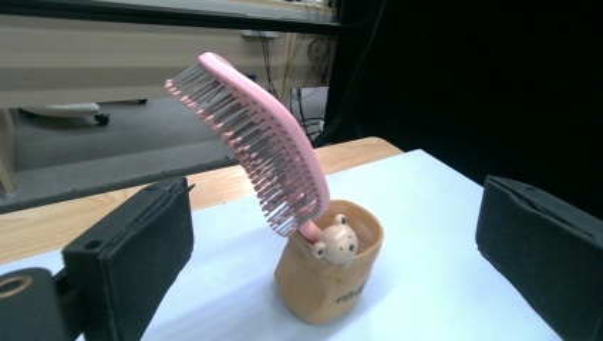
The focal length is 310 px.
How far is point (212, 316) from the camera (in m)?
0.252
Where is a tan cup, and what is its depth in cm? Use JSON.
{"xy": [319, 284], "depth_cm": 23.6}
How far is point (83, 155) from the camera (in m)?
1.415
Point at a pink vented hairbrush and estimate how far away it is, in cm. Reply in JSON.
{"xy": [256, 125], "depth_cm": 14.6}
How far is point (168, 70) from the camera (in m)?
1.266
